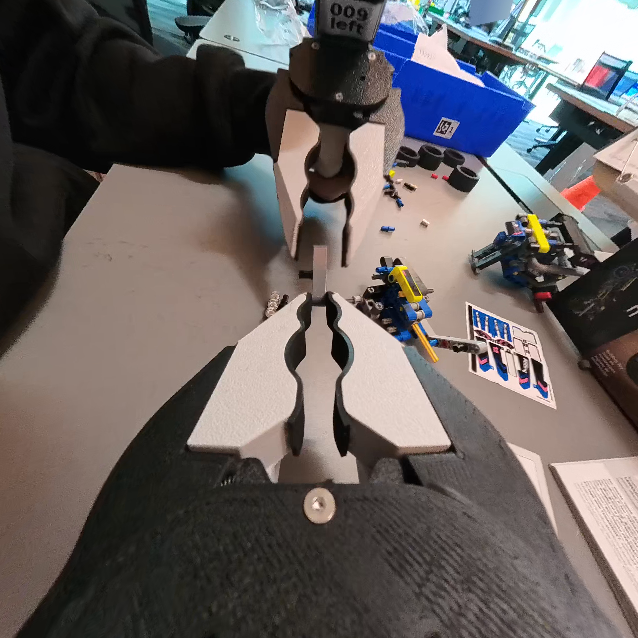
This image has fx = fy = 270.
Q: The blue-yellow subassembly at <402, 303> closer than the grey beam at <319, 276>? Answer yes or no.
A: No
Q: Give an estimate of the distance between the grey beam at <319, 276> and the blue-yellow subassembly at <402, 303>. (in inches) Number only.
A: 3.2
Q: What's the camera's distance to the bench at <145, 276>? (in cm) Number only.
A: 19.5
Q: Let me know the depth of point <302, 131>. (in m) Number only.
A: 0.184
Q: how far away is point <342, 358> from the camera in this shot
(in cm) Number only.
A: 10.4
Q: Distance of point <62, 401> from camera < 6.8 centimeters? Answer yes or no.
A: No
